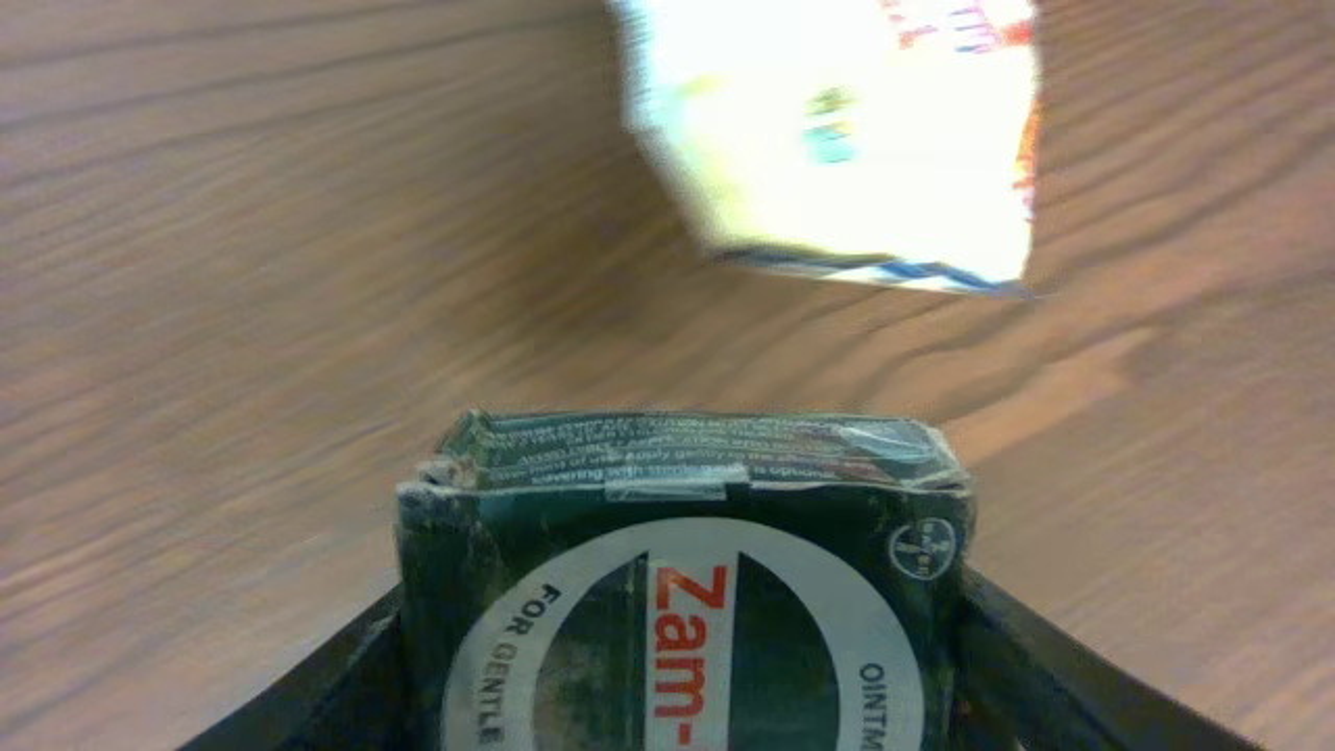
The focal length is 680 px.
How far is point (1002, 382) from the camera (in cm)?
24.0
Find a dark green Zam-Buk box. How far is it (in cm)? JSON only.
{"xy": [683, 570], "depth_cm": 7.0}
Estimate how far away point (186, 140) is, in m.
0.212
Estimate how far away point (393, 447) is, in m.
0.208
